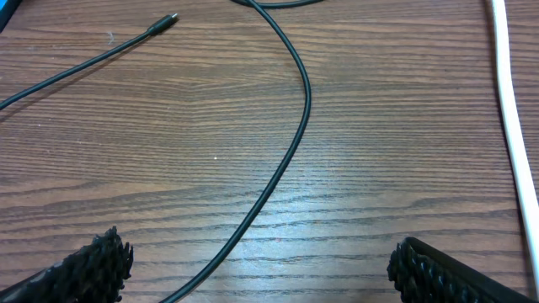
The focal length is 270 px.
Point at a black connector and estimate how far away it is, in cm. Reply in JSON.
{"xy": [160, 26], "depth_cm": 25.9}
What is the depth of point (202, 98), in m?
0.225
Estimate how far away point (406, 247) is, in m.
0.091
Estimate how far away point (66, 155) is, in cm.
21.3
